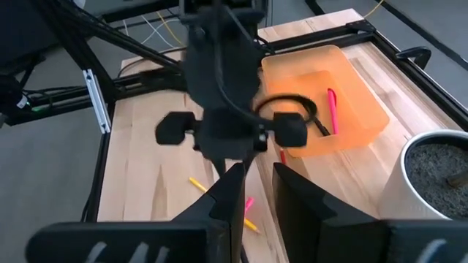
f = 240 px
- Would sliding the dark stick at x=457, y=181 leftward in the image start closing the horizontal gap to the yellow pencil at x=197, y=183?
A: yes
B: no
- A: yes
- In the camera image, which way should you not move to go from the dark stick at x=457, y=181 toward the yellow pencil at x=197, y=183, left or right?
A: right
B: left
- A: right
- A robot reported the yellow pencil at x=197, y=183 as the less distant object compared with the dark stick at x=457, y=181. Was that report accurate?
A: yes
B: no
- B: no
